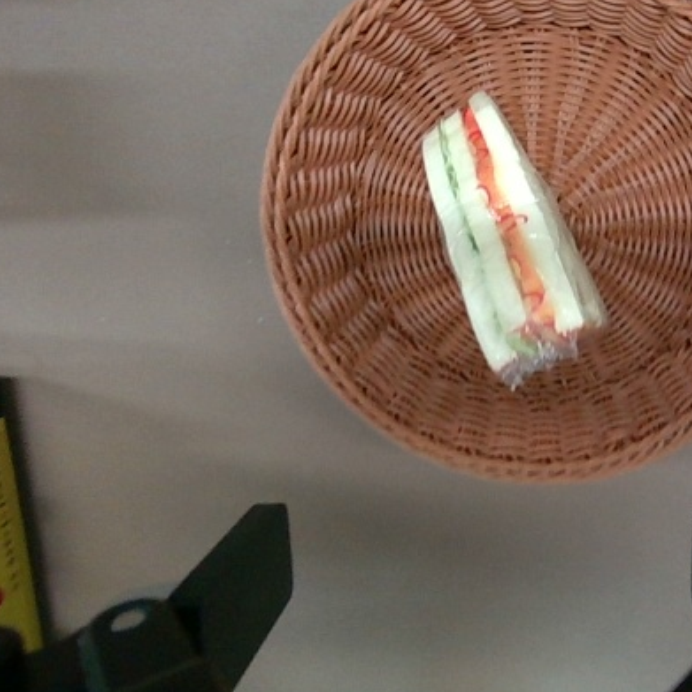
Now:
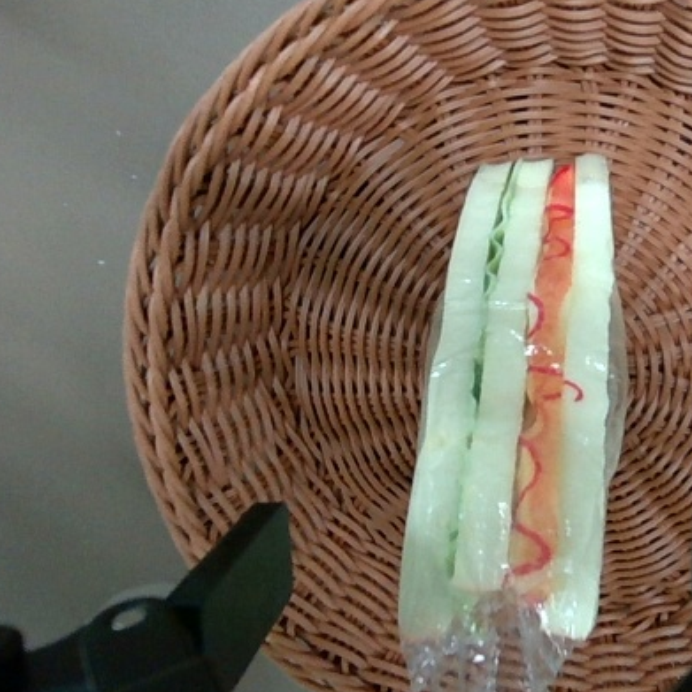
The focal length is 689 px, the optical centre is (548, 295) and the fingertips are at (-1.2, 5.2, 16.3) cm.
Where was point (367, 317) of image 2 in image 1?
[416, 261]
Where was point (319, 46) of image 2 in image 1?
[301, 126]
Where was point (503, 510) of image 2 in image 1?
[514, 291]
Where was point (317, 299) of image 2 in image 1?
[384, 268]
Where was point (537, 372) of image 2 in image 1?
[500, 222]
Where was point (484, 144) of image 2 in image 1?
[419, 123]
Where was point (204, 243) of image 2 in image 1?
[306, 265]
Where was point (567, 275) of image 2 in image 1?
[490, 164]
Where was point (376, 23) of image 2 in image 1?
[322, 94]
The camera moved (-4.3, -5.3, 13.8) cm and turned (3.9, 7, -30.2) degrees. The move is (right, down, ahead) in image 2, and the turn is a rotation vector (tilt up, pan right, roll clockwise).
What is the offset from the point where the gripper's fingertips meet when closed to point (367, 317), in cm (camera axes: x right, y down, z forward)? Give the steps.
Same point in image 1: (416, 261)
Lens distortion: small
Without the rotation = (416, 261) rotated by (-3.9, -7, 30.2) degrees = (355, 220)
Disparity in y = 220 - 317 = -97 px
Pixels from centre = 220 - 295 = -75 px
Depth = (focal length * move down - pixels from centre * move ahead) / disparity = (689 * (-5.3) - (-75) * 13.8) / (-97) = (-3651.7 - (-1035)) / (-97) = -2616.7 / (-97) = 27.0 cm
Right of the camera = (x - centre x) * depth / focal length = (367 - 548) * 27.0 / 689 = -7.1 cm
Down from the camera = (y - centre y) * depth / focal length = (317 - 295) * 27.0 / 689 = 0.9 cm
From the fingertips = (right, down, depth) - fingertips = (-7.1, 0.9, 27.0) - (-1.2, 5.2, 16.3) = (-5.9, -4.3, 10.7) cm
Would the fingertips close on that exact spot? no
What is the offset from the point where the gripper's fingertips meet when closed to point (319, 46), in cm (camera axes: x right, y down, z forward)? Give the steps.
Same point in image 1: (301, 126)
Lens distortion: small
Without the rotation = (301, 126) rotated by (-3.9, -7, 30.2) degrees = (323, 42)
Disparity in x = 323 - 319 = 4 px, too small to triangulate
Depth ≈ 20.7 cm
Right of the camera = (x - centre x) * depth / focal length = (319 - 548) * 20.7 / 689 = -6.9 cm
Down from the camera = (y - centre y) * depth / focal length = (46 - 295) * 20.7 / 689 = -7.5 cm
From the fingertips = (right, down, depth) - fingertips = (-6.9, -7.5, 20.7) - (-1.2, 5.2, 16.3) = (-5.7, -12.7, 4.4) cm
Would the fingertips close on that exact spot? no
